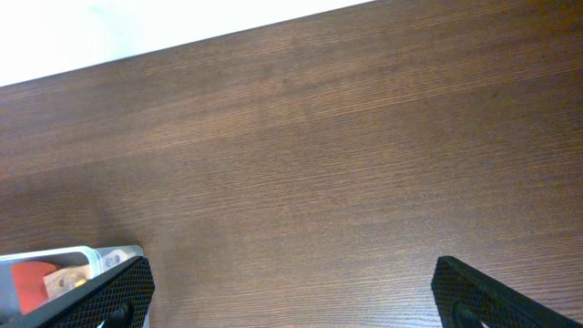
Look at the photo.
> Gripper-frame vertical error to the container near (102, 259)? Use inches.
6.4 in down
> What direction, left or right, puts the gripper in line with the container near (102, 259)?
left
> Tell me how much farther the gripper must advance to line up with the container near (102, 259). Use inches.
7.1 in
